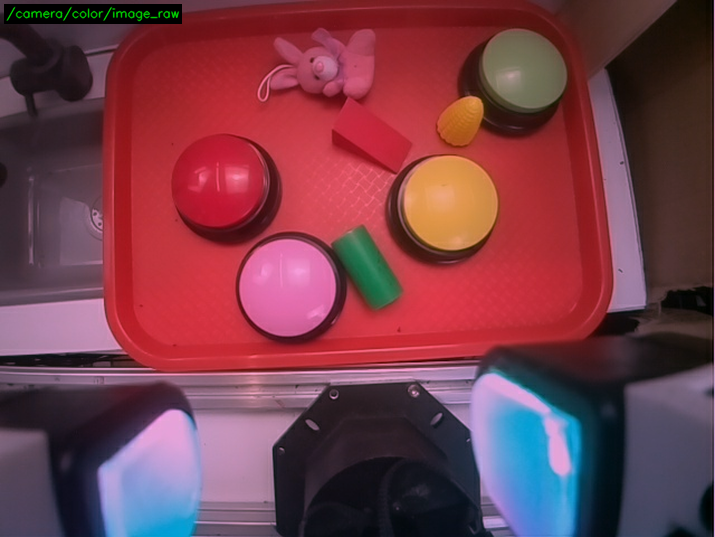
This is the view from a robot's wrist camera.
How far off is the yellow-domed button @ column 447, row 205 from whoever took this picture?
27.3cm.
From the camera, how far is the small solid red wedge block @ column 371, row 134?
29.2cm.
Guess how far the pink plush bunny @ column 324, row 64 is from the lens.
28.0cm.
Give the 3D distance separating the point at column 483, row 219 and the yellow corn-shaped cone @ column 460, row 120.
7.8cm.
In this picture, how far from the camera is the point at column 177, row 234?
30.6cm.
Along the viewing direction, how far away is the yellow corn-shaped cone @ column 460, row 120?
27.7cm.
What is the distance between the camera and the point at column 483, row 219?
27.4cm.
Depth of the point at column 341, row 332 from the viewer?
29.8cm.
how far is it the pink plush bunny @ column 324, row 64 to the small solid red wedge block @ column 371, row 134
6.5cm.
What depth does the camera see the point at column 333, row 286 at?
27.7cm.
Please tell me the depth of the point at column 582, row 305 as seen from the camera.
29.6cm.
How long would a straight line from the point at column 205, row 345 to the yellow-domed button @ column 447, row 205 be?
22.3cm.
